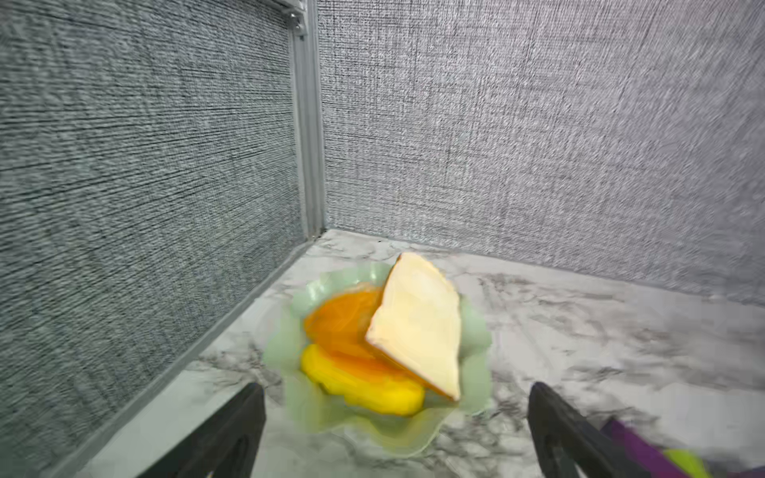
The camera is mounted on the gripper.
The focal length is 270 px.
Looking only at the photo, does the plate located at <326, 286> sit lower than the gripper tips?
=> no
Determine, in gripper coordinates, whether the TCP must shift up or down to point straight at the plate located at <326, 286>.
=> down
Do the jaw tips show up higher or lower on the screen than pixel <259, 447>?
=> higher
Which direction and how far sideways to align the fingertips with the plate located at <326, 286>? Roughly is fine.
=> left: 0.08 meters
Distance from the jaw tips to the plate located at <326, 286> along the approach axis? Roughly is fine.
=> 0.23 meters
